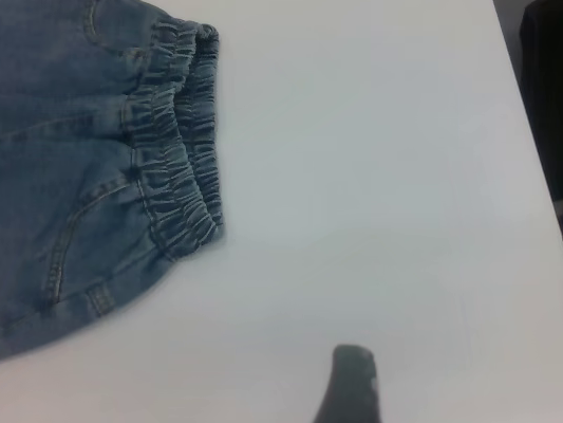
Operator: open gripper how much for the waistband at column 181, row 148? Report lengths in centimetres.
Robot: 7
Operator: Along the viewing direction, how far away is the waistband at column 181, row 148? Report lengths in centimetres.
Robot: 50
